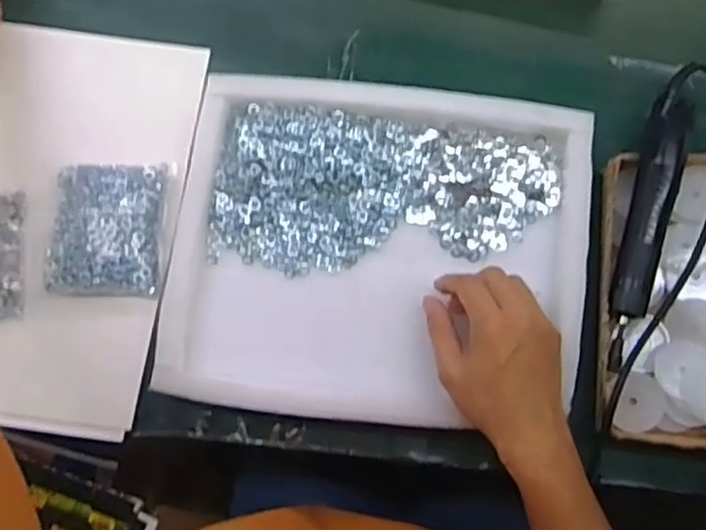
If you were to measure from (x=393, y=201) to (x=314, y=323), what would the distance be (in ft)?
0.43

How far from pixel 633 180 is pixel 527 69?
15.5 cm

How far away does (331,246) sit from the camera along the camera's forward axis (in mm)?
606

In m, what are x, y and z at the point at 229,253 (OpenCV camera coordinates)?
(-0.108, -0.010, 0.612)

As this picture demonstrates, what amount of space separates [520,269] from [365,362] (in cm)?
16.0

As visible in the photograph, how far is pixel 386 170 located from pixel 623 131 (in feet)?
0.74

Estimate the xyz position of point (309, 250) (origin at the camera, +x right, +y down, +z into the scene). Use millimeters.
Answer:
(-38, -13, 608)

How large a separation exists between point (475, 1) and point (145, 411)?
19.97 inches

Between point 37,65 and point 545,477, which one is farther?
point 37,65

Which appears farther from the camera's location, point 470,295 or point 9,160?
point 9,160

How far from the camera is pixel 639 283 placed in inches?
21.74

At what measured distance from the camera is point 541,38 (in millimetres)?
652

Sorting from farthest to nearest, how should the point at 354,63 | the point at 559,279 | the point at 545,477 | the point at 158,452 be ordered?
the point at 158,452
the point at 354,63
the point at 559,279
the point at 545,477

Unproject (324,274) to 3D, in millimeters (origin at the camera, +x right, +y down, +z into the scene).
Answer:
(-24, 9, 607)

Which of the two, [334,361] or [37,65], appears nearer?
[334,361]

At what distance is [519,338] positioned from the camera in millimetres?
498

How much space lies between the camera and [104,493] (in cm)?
96.4

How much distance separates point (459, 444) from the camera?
1.926 feet

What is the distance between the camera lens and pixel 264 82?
616 mm

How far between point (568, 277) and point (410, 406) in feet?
0.58

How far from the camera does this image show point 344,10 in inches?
26.10

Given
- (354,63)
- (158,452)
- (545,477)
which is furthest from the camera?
(158,452)

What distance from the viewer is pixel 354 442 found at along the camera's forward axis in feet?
1.96
